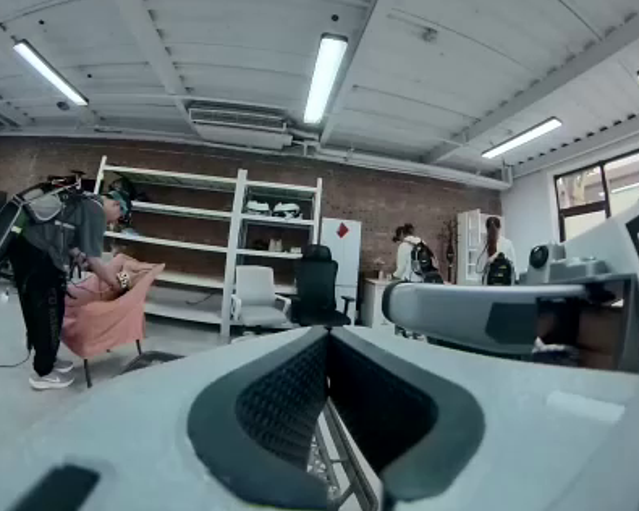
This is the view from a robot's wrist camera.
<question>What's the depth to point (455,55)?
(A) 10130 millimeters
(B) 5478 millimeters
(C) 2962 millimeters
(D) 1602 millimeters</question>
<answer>D</answer>
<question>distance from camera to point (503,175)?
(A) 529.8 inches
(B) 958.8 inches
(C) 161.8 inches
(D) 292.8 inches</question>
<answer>C</answer>
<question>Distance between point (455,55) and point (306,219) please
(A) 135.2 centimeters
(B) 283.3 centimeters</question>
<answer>B</answer>
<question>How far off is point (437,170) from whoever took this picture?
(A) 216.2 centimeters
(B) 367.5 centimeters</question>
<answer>B</answer>
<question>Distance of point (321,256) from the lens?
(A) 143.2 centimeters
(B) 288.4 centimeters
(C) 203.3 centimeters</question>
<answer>B</answer>
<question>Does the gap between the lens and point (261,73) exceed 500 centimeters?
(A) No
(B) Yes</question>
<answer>A</answer>
